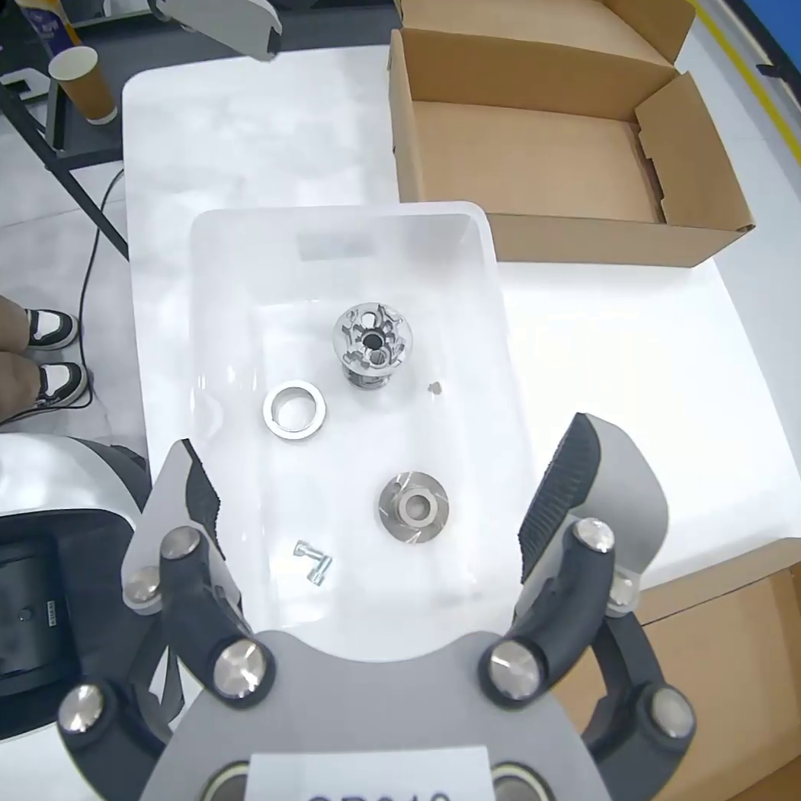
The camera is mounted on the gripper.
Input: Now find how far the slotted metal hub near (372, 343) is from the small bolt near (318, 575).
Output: 173 mm
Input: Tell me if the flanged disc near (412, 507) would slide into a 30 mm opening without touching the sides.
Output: no
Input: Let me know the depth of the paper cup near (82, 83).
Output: 519 mm
